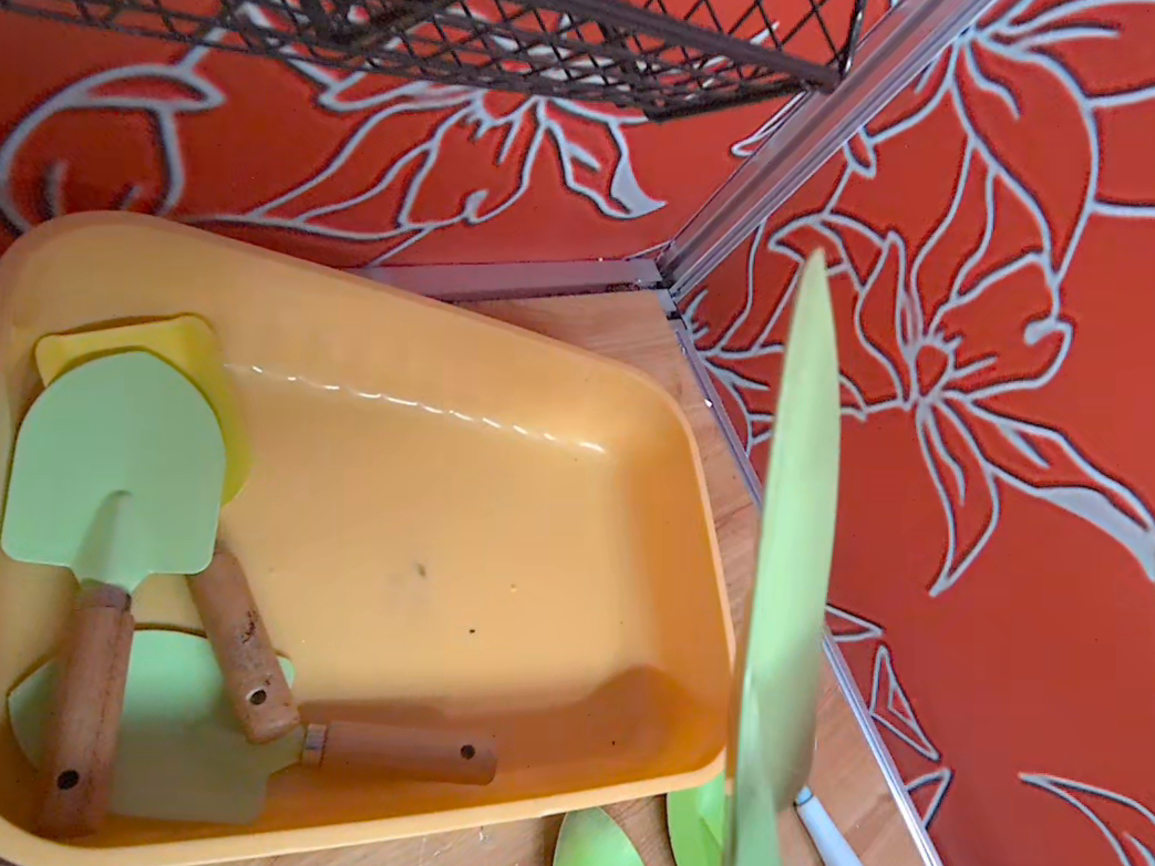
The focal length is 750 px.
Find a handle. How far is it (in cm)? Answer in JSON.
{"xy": [238, 635], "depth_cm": 32.1}
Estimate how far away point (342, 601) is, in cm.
38.1
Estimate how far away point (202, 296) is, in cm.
34.3
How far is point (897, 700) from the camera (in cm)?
69.7
